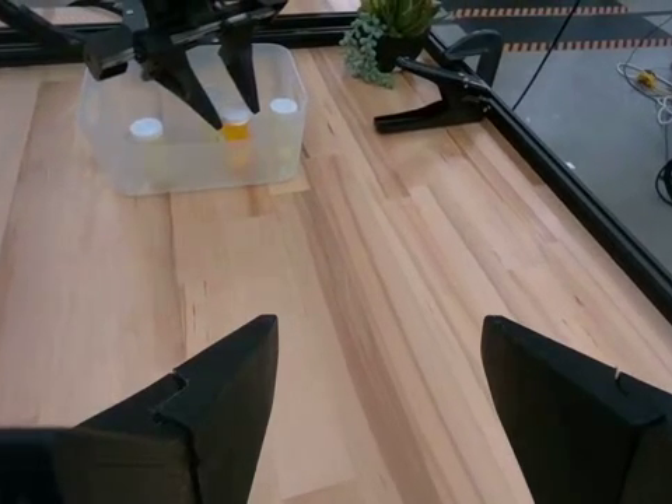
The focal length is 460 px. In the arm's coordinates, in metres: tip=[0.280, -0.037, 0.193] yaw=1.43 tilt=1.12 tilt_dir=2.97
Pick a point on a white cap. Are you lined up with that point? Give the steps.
White cap: pixel (144, 128)
Going straight down, the gripper lands: below the image
Error right in the image: about -0.177 m
Error up in the image: about 0.289 m
Image right, in the arm's axes = (cos(yaw), sin(yaw)) = (cos(1.43), sin(1.43)) = (0.140, 0.990)
Image up, in the arm's axes = (-sin(yaw), cos(yaw)) = (-0.990, 0.140)
Move = error right * image right + error up * image up = -0.177 * (0.140, 0.990) + 0.289 * (-0.990, 0.140) = (-0.311, -0.135) m
Goal = tip + move = (0.280, -0.037) + (-0.311, -0.135) = (-0.031, -0.172) m
Length of the move = sqrt((-0.311)^2 + (-0.135)^2) = 0.339 m
Lined up (within 0.02 m)? 0.339 >= 0.02, so no
